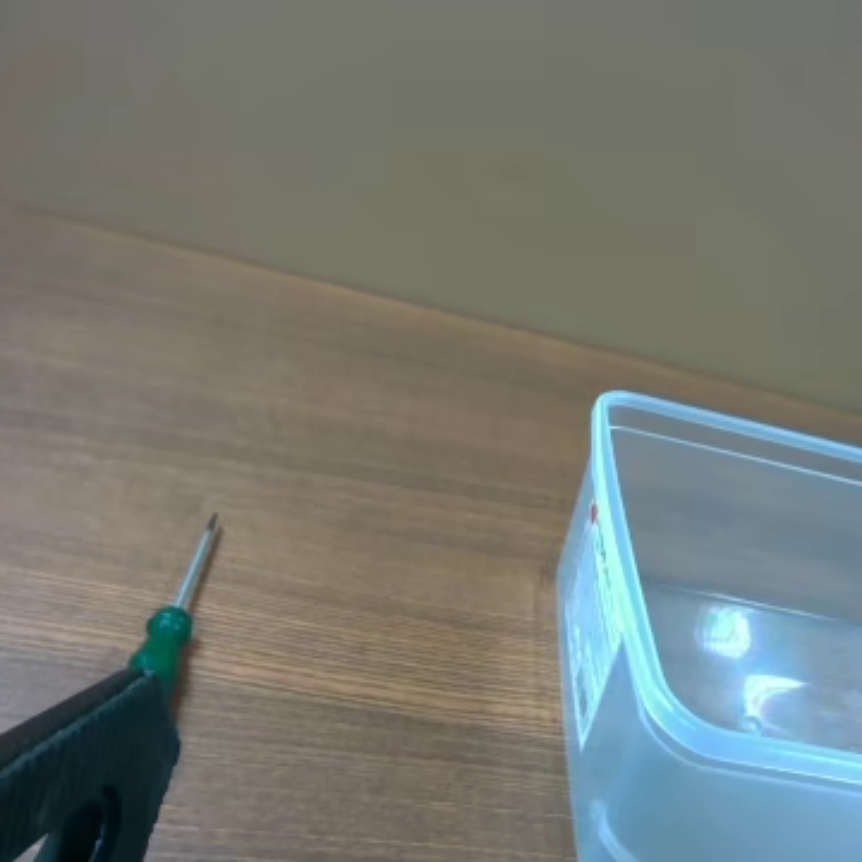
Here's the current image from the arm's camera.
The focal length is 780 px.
Fingertips: closer than 80 cm to the container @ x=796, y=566? yes
How far ahead of your fingertips is the screwdriver @ x=168, y=630, counting only the way the gripper faces in centimeters? 14.5 cm
Is the screwdriver @ x=168, y=630 found on the right side of the jaws from the camera's view? no
